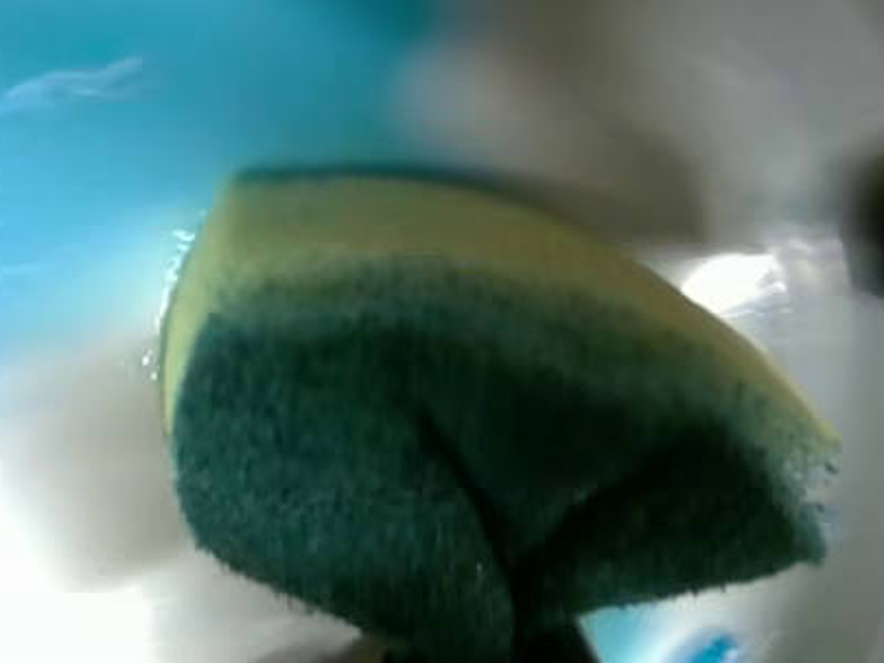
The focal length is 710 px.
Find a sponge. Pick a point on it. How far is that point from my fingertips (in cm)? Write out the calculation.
Where the fingertips would meet: pixel (487, 610), depth ≈ 9.5 cm
Sponge: pixel (495, 451), depth ≈ 7.3 cm
Forward = object depth − fingertip depth = 7.3 − 9.5 = -2.2 cm
Right of the fingertips ≈ 0.1 cm
Down from the fingertips ≈ -2.4 cm
Total distance = √(forward² + right² + down²) = √((-2.2)² + 0.1² + (-2.4)²) = 3.3 cm
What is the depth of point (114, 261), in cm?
6.9
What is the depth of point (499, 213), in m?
0.082
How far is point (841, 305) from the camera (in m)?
0.122
